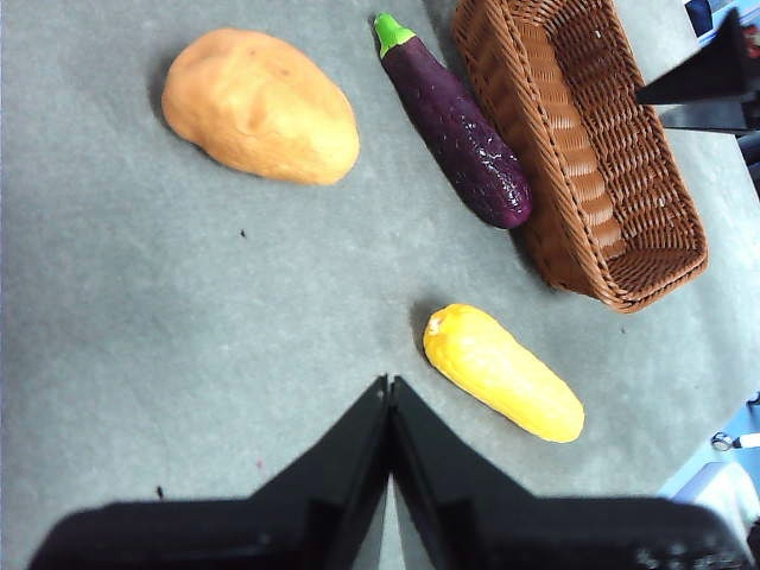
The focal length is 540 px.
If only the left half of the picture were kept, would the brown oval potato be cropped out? no
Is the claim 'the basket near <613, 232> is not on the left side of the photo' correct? yes
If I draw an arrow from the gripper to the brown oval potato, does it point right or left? left
